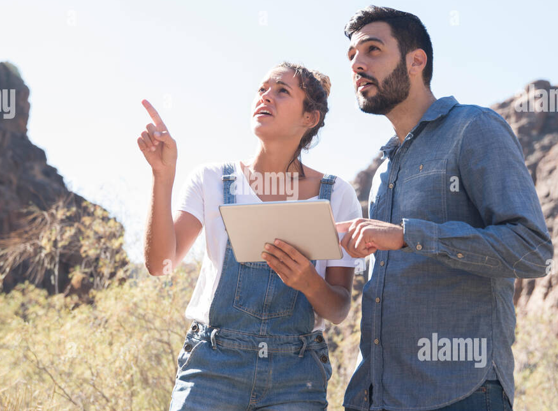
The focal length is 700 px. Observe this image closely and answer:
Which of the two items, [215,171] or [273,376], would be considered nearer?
[273,376]

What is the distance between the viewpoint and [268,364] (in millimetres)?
2288

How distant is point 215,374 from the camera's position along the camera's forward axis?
226 centimetres

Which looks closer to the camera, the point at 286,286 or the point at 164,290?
the point at 286,286

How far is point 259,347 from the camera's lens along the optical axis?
231cm

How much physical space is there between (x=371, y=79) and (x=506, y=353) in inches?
40.8

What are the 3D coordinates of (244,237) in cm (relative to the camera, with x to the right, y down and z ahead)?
(-11, 10, 224)

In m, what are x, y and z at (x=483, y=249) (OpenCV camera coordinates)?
(0.58, 0.13, 1.99)

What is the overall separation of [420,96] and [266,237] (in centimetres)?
81

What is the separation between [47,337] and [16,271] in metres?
24.3

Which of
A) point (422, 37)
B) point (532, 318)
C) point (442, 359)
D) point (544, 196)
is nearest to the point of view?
point (442, 359)

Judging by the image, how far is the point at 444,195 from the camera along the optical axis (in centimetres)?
227

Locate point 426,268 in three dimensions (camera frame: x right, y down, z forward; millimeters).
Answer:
(469, 199, 2211)

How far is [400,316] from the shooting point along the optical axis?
7.29ft

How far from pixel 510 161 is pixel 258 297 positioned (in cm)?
94

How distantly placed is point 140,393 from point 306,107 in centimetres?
531

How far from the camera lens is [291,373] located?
7.53 feet

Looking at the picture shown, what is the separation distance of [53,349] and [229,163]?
658 cm

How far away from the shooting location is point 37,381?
802 cm

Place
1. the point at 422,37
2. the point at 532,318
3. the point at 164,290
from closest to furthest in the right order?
the point at 422,37
the point at 164,290
the point at 532,318

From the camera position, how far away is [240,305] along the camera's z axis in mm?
2390

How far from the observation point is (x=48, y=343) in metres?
8.58

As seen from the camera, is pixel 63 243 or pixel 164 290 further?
pixel 63 243
